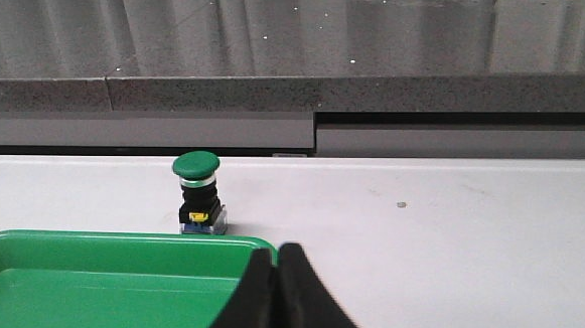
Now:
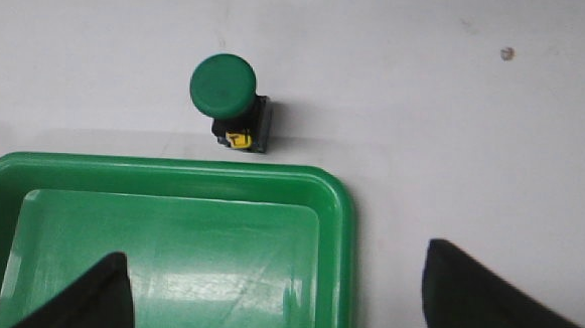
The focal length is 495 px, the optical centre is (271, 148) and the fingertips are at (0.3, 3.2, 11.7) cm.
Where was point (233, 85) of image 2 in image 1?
[203, 162]
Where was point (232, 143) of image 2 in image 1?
[192, 218]
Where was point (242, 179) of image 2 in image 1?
[192, 247]
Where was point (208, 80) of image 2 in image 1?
[187, 159]
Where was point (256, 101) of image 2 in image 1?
[216, 198]
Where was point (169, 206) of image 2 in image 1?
[127, 279]
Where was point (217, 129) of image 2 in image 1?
[184, 210]
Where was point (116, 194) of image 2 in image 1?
[81, 272]
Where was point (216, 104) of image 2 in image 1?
[189, 168]
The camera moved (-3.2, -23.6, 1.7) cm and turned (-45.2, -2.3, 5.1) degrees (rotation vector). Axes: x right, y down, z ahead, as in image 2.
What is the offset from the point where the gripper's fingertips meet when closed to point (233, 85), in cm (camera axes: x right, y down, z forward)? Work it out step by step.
Same point in image 1: (203, 162)
Lens distortion: small
With the camera's turn undone = (203, 162) rotated by (45.2, 2.3, -5.1) degrees = (182, -312)
Disparity in y = -312 - 85 = -397 px
Pixels from centre = -312 - 148 = -460 px
Depth = (focal length * move down - pixels from centre * move ahead) / disparity = (495 * (-23.6) - (-460) * 1.7) / (-397) = (-11682 - (-782)) / (-397) = -10900 / (-397) = 27.5 cm
Right of the camera = (x - centre x) * depth / focal length = (233 - 271) * 27.5 / 495 = -2.1 cm
Down from the camera = (y - centre y) * depth / focal length = (85 - 148) * 27.5 / 495 = -3.5 cm
From the fingertips = (right, down, depth) - fingertips = (-2.1, -3.5, 27.5) - (0.3, 3.2, 11.7) = (-2.4, -6.7, 15.8) cm
Between the fingers? no
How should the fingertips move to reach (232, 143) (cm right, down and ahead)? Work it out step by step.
Same point in image 1: (192, 218)
Lens distortion: small
With the camera's turn undone = (192, 218) rotated by (45.2, 2.3, -5.1) degrees = (184, -217)
Disparity in y = -217 - 143 = -360 px
Pixels from centre = -217 - 148 = -365 px
Depth = (focal length * move down - pixels from centre * move ahead) / disparity = (495 * (-23.6) - (-365) * 1.7) / (-360) = (-11682 - (-620.5)) / (-360) = -11061.5 / (-360) = 30.7 cm
Right of the camera = (x - centre x) * depth / focal length = (232 - 271) * 30.7 / 495 = -2.4 cm
Down from the camera = (y - centre y) * depth / focal length = (143 - 148) * 30.7 / 495 = -0.3 cm
From the fingertips = (right, down, depth) - fingertips = (-2.4, -0.3, 30.7) - (0.3, 3.2, 11.7) = (-2.7, -3.5, 19.0) cm
Between the fingers? no
